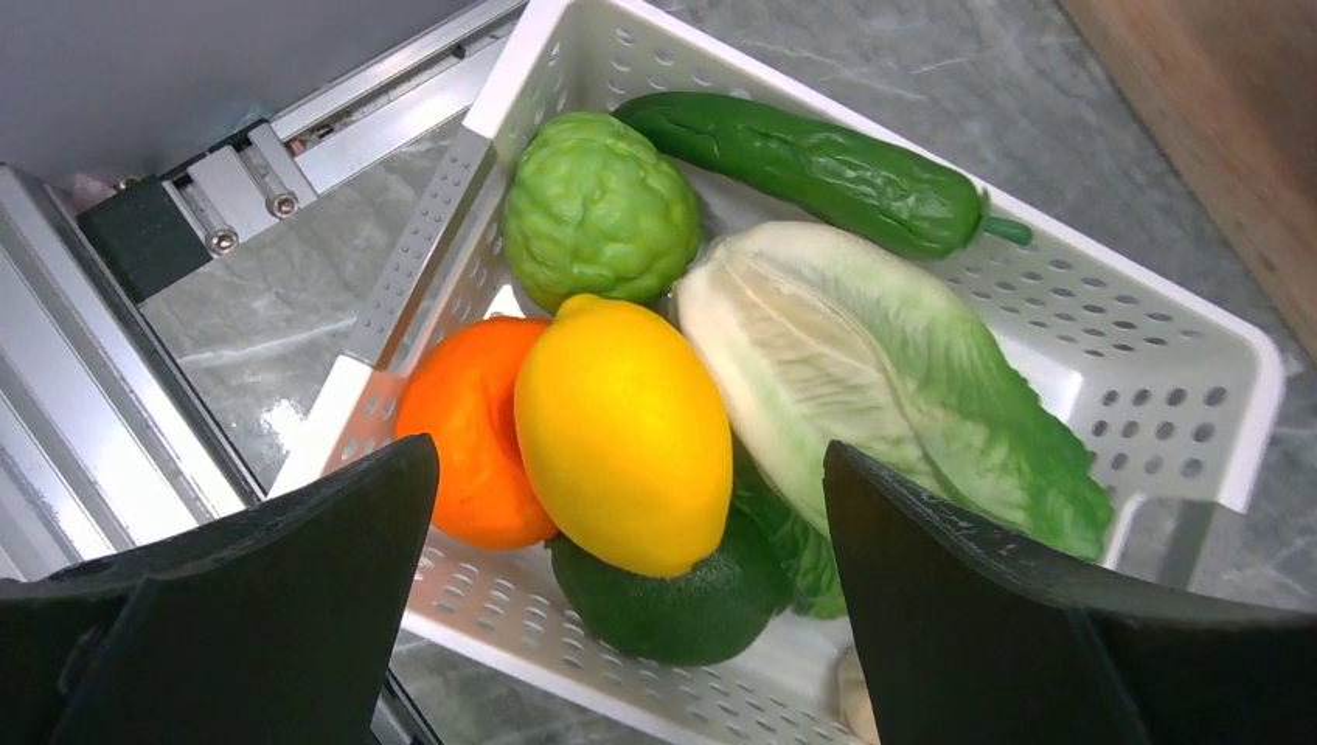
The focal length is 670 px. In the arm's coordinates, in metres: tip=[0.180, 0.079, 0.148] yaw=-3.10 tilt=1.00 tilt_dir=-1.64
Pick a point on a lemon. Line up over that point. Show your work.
Lemon: pixel (622, 427)
Spot straight below the gripper: (613, 452)
Offset right in the image ≈ 0.002 m
Offset up in the image ≈ 0.007 m
Image right, in the arm's axes = (cos(yaw), sin(yaw)) = (cos(-3.10), sin(-3.10)) = (-0.999, -0.042)
Image up, in the arm's axes = (-sin(yaw), cos(yaw)) = (0.042, -0.999)
Move = offset right * image right + offset up * image up = 0.002 * (-0.999, -0.042) + 0.007 * (0.042, -0.999) = (-0.002, -0.007) m
New position = tip + move = (0.180, 0.079) + (-0.002, -0.007) = (0.178, 0.072) m
Distance to move = sqrt((-0.002)^2 + (-0.007)^2) = 0.007 m
Lined up already (within 0.02 m)? 0.007 < 0.02, so yes
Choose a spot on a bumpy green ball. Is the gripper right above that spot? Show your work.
Bumpy green ball: pixel (598, 210)
Spot straight below the gripper: (613, 452)
Offset right in the image ≈ -0.003 m
Offset up in the image ≈ 0.078 m
Image right, in the arm's axes = (cos(yaw), sin(yaw)) = (cos(-3.10), sin(-3.10)) = (-0.999, -0.042)
Image up, in the arm's axes = (-sin(yaw), cos(yaw)) = (0.042, -0.999)
Move = offset right * image right + offset up * image up = -0.003 * (-0.999, -0.042) + 0.078 * (0.042, -0.999) = (0.006, -0.078) m
New position = tip + move = (0.180, 0.079) + (0.006, -0.078) = (0.186, 0.001) m
Distance to move = sqrt(0.006^2 + (-0.078)^2) = 0.078 m
Lined up (within 0.02 m)? 0.078 >= 0.02, so no
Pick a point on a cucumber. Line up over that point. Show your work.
Cucumber: pixel (808, 163)
Spot straight below the gripper: (613, 452)
Offset right in the image ≈ 0.063 m
Offset up in the image ≈ 0.093 m
Image right, in the arm's axes = (cos(yaw), sin(yaw)) = (cos(-3.10), sin(-3.10)) = (-0.999, -0.042)
Image up, in the arm's axes = (-sin(yaw), cos(yaw)) = (0.042, -0.999)
Move = offset right * image right + offset up * image up = 0.063 * (-0.999, -0.042) + 0.093 * (0.042, -0.999) = (-0.059, -0.096) m
New position = tip + move = (0.180, 0.079) + (-0.059, -0.096) = (0.121, -0.017) m
Distance to move = sqrt((-0.059)^2 + (-0.096)^2) = 0.113 m
Lined up already (within 0.02 m)? 0.113 >= 0.02, so no
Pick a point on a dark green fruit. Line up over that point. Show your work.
Dark green fruit: pixel (668, 598)
Spot straight below the gripper: (613, 452)
Offset right in the image ≈ 0.023 m
Offset up in the image ≈ -0.048 m
Image right, in the arm's axes = (cos(yaw), sin(yaw)) = (cos(-3.10), sin(-3.10)) = (-0.999, -0.042)
Image up, in the arm's axes = (-sin(yaw), cos(yaw)) = (0.042, -0.999)
Move = offset right * image right + offset up * image up = 0.023 * (-0.999, -0.042) + (-0.048) * (0.042, -0.999) = (-0.025, 0.047) m
New position = tip + move = (0.180, 0.079) + (-0.025, 0.047) = (0.155, 0.126) m
Distance to move = sqrt((-0.025)^2 + 0.047^2) = 0.053 m
Lined up already (within 0.02 m)? 0.053 >= 0.02, so no
